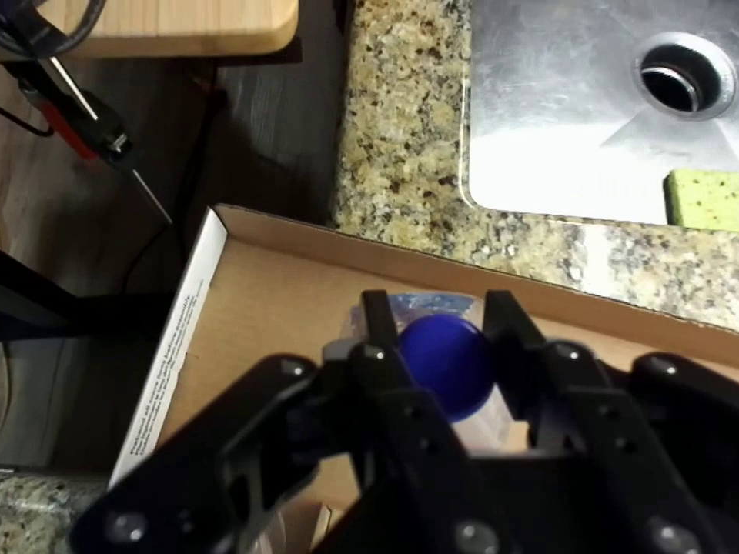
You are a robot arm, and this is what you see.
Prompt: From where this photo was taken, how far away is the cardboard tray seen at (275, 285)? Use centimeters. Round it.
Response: 36

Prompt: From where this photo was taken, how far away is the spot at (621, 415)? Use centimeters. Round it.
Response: 10

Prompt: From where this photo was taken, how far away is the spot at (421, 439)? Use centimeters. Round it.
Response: 9

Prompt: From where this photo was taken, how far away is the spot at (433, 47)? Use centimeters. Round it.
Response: 43

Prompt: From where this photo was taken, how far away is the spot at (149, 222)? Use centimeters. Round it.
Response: 125

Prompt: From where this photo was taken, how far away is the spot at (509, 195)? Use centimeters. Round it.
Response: 57

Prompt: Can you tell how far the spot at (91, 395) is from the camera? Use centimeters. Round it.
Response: 114

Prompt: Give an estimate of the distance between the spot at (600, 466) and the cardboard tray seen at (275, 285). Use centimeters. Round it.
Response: 29

